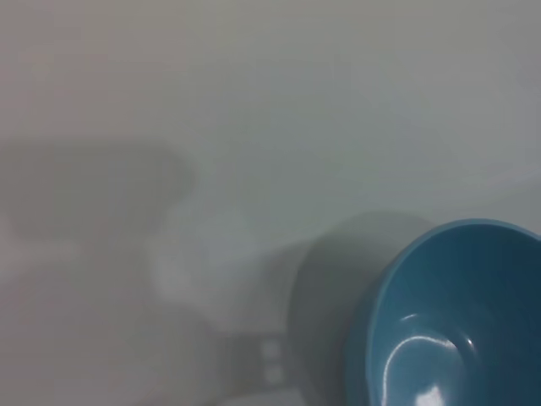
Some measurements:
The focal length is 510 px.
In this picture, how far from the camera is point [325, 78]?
33.7 centimeters

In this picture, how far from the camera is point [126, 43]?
30.0 centimeters

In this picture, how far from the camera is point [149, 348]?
24.9 centimeters

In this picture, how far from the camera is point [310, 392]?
26.6 centimeters

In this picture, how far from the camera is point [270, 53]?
33.0 centimeters

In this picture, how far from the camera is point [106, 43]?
29.6 centimeters

